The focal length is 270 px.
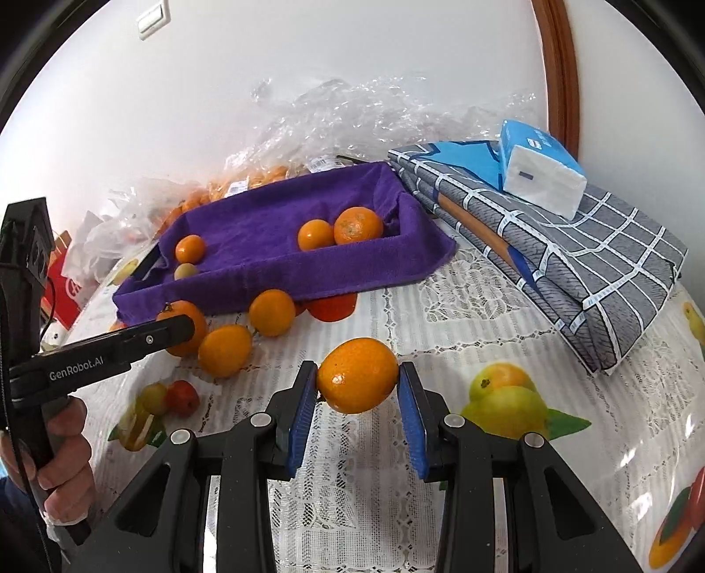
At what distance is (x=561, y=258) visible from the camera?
0.420 feet

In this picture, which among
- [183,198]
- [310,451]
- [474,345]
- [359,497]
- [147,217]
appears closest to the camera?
[359,497]

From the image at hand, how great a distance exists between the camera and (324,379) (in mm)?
107

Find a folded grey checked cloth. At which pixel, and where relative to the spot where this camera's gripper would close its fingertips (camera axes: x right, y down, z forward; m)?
(573, 260), offset (0.140, -0.062, 0.006)

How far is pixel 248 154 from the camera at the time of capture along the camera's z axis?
1.417 ft

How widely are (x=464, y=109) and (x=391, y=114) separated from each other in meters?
0.144

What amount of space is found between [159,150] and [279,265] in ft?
1.859

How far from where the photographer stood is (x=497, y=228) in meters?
0.172

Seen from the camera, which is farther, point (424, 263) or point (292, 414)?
point (424, 263)

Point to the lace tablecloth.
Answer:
(463, 308)

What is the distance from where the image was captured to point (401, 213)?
8.69 inches

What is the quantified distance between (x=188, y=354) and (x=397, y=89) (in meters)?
0.500

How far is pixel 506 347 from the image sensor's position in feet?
0.472

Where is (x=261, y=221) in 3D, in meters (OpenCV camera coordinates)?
(-0.128, -0.105, 0.332)

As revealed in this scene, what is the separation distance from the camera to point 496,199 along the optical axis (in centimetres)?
18.0

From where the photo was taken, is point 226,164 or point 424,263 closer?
point 424,263

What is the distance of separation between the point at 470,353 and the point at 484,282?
0.212 feet

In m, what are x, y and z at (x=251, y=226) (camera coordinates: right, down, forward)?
(-0.138, -0.096, 0.324)

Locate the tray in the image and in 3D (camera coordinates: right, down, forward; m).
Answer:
(282, 273), at (-0.055, -0.019, 0.191)

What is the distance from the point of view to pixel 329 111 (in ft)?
1.278

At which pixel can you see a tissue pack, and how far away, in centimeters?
(542, 172), 19.4 centimeters

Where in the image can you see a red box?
(66,287)

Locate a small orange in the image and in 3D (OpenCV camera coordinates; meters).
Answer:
[358,378], at (0.000, 0.030, 0.102)
